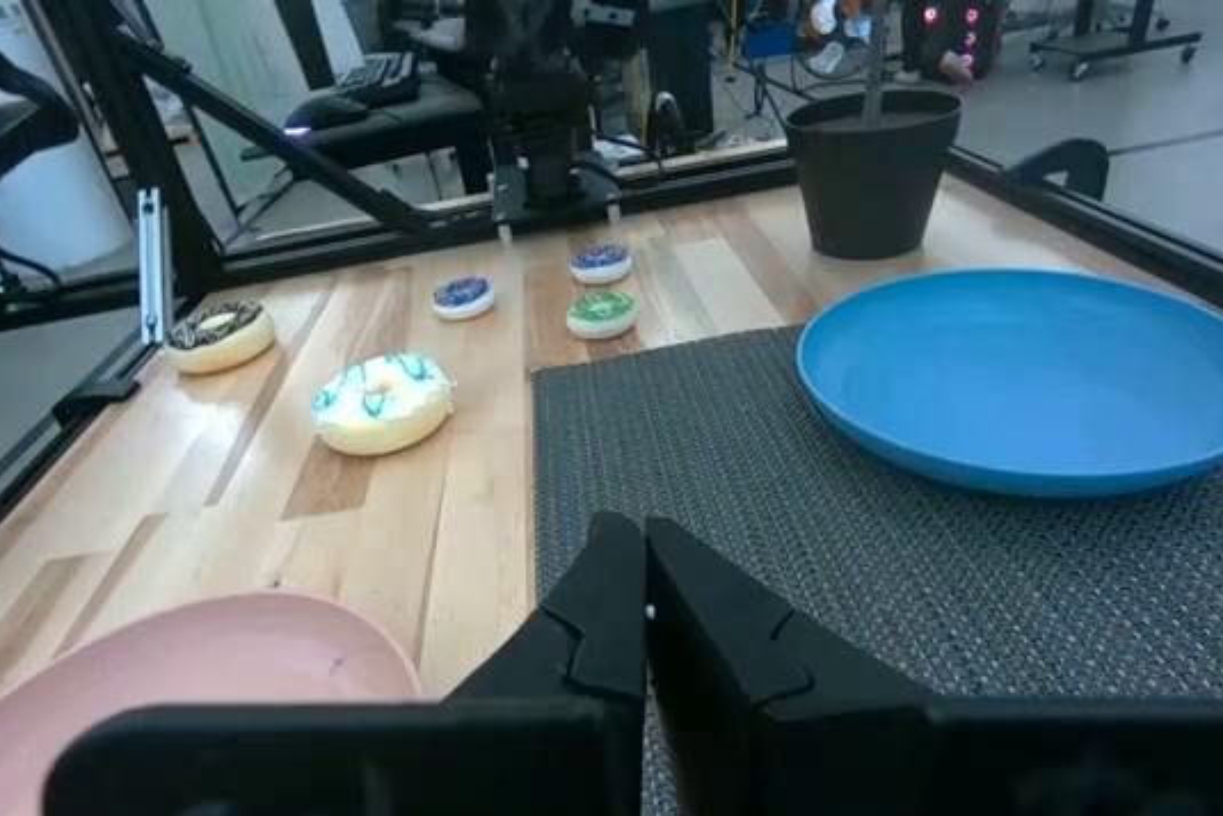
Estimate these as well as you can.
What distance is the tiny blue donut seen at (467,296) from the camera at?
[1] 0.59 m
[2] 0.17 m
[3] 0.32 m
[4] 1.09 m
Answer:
[1] 0.59 m
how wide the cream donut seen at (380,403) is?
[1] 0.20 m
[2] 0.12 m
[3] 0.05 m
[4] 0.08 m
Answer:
[4] 0.08 m
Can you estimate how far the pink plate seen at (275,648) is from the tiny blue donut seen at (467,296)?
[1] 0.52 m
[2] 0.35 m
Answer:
[2] 0.35 m
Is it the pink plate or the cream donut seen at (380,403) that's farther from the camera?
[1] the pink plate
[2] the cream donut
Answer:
[2] the cream donut
